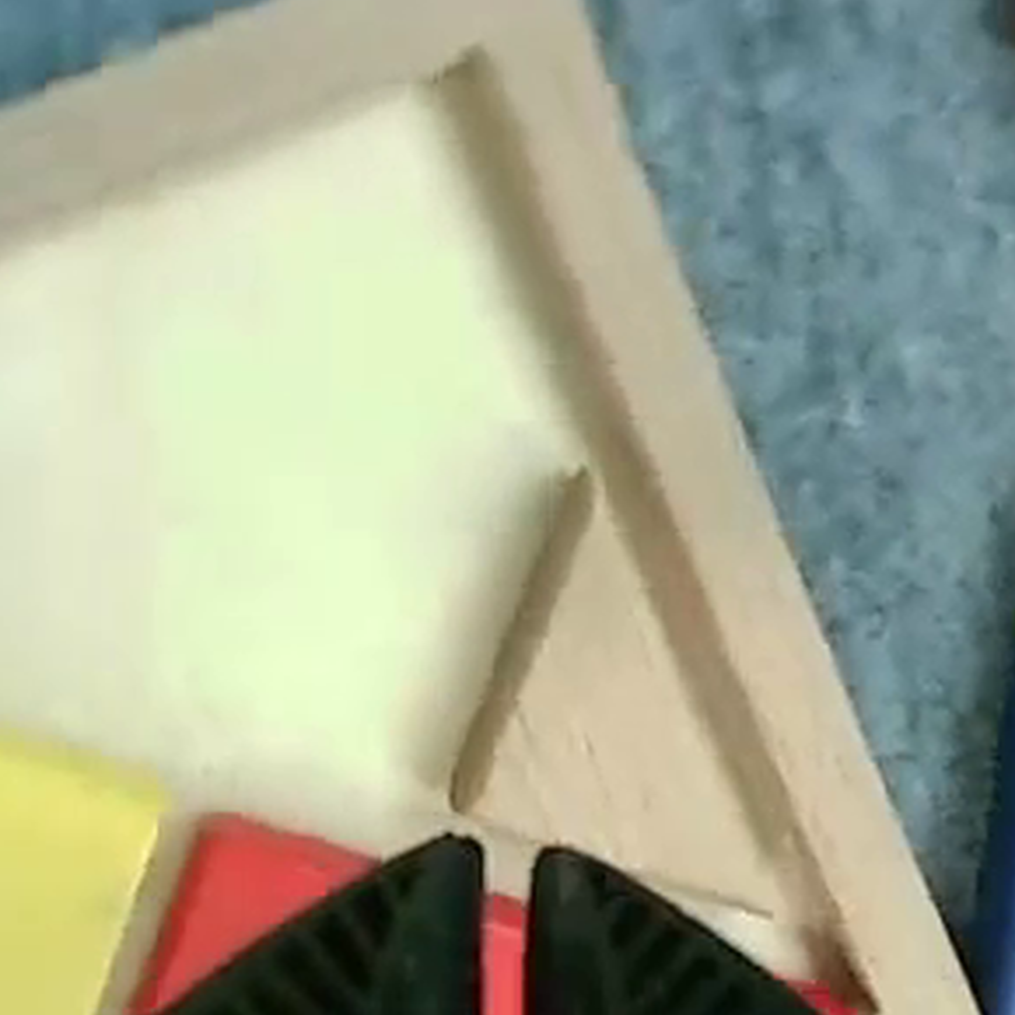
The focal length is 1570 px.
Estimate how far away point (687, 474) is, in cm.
14.6
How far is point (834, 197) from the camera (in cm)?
15.3
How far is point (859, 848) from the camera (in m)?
0.16
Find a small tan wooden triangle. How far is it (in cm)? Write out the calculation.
Location: (593, 754)
Opposite edges: (454, 797), (688, 686)
Size in the image = √((688 - 454)² + (797 - 686)²) = 259 px
Real size ≈ 2.5 cm
Distance from the camera = focal length × real size / size in the image = 1570 × 2.5 / 259 = 15.2 cm
